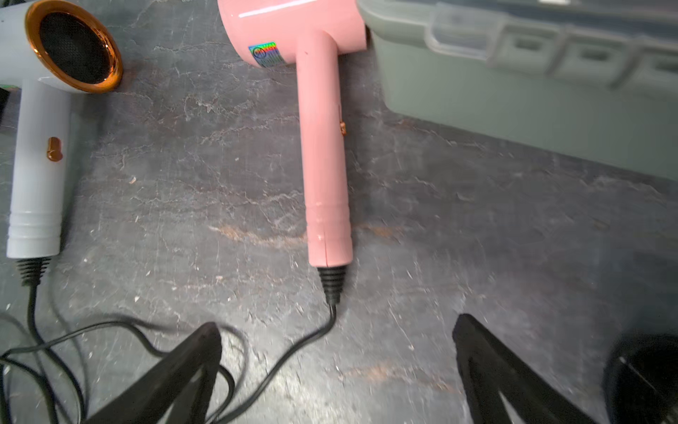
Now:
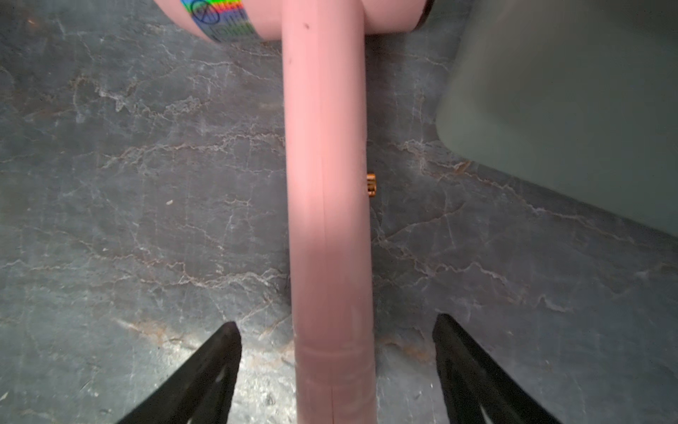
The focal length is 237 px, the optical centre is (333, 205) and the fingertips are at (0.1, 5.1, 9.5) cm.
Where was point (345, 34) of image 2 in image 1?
[326, 55]
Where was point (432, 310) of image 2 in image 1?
[389, 206]
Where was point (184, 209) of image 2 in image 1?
[245, 161]
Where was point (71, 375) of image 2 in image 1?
[184, 258]
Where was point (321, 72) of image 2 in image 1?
[314, 73]
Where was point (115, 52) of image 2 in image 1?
[206, 80]
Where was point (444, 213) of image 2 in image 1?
[394, 150]
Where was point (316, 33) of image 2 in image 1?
[312, 55]
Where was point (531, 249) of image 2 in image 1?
[448, 165]
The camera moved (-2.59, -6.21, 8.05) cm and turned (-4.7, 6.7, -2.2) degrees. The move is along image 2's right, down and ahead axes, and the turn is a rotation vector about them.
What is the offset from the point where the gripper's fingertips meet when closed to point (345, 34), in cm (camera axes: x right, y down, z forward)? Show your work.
Same point in image 1: (326, 55)
Lens distortion: small
With the camera's turn undone = (326, 55) rotated by (4.7, -6.7, 2.2) degrees = (303, 24)
Parallax in x = 303 - 345 = -42 px
Pixels from centre = 303 - 333 = -30 px
Depth = (focal length * move right - pixels from centre * move ahead) / parallax = (237 * (-2.59) - (-30) * 8.05) / (-42) = (-613.83 - (-241.5)) / (-42) = -372.33 / (-42) = 8.9 cm
Right of the camera ~ 0.4 cm
Down from the camera ~ -5.9 cm
From the fingertips = (right, down, depth) - fingertips = (0.4, -5.9, 8.9) - (0.1, 5.1, 9.5) = (0.3, -11.0, -0.6) cm
Between the fingers? no
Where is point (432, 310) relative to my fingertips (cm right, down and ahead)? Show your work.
Same point in image 1: (389, 206)
Lens distortion: small
With the camera's turn undone = (389, 206) rotated by (4.7, -6.7, 2.2) degrees = (361, 188)
Parallax in y = 188 - 310 = -122 px
Pixels from centre = 188 - 205 = -17 px
Depth = (focal length * move down - pixels from centre * move ahead) / parallax = (237 * (-6.21) - (-17) * 8.05) / (-122) = (-1471.77 - (-136.85)) / (-122) = -1334.92 / (-122) = 10.9 cm
Right of the camera ~ 4.6 cm
Down from the camera ~ 4.5 cm
From the fingertips = (right, down, depth) - fingertips = (4.6, 4.5, 10.9) - (0.1, 5.1, 9.5) = (4.5, -0.6, 1.4) cm
Between the fingers? no
